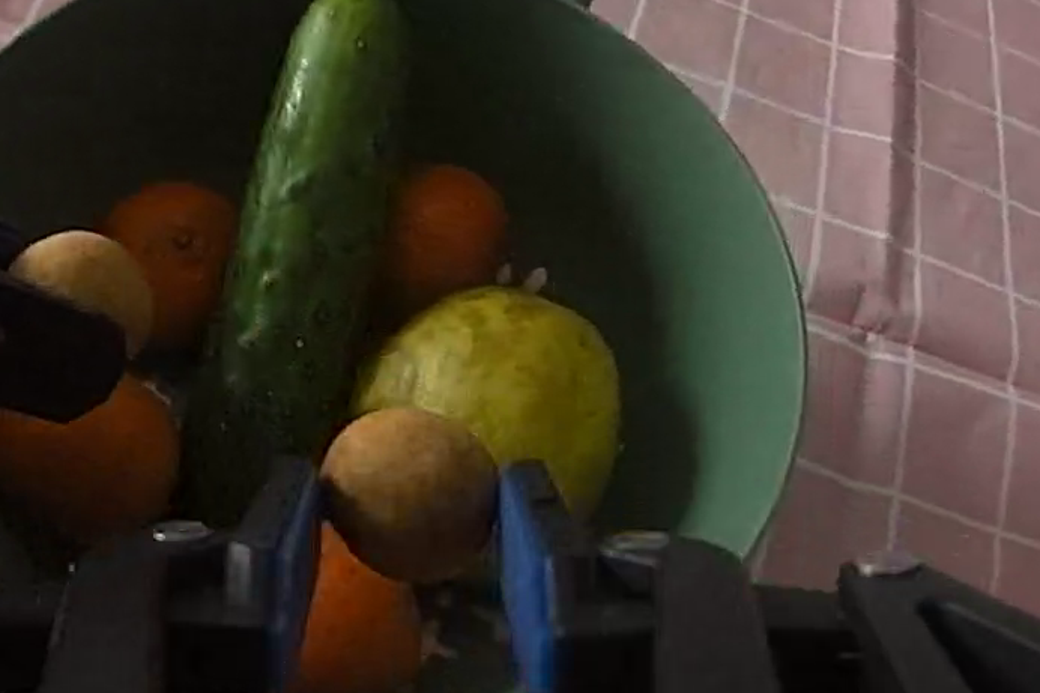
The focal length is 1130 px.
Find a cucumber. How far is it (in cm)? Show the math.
Location: (275, 376)
Opposite edges: (238, 239), (373, 275)
Size in the image = sqrt((373 - 238)^2 + (275 - 239)^2) = 140 px
True size ≈ 3.1 cm
Depth = focal length * true size / size in the image = 1130 * 3.1 / 140 = 25.0 cm
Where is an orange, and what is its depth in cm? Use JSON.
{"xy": [175, 227], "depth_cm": 27.3}
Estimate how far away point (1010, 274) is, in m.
0.351
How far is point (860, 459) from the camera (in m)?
0.300
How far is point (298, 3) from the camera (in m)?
0.283
